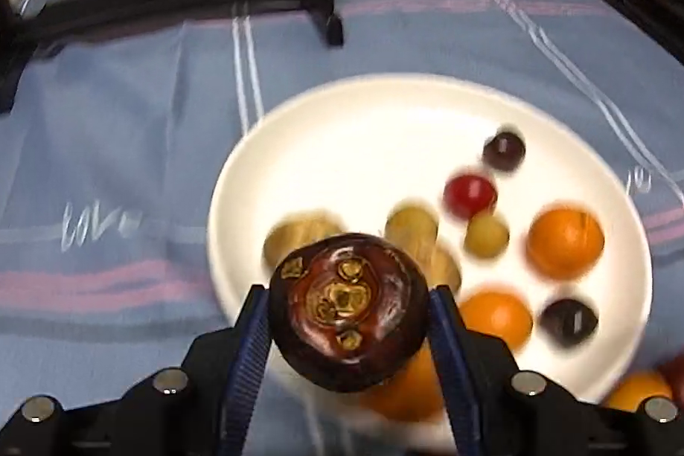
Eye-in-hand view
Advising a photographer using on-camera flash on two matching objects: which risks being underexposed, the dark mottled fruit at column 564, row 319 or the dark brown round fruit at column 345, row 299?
The dark mottled fruit.
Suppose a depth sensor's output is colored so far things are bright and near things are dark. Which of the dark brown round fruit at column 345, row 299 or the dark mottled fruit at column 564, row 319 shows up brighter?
The dark mottled fruit.
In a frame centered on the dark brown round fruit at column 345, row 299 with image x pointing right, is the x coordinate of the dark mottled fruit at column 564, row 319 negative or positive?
Positive.
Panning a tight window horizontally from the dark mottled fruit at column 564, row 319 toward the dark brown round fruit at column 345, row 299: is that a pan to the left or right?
Left.
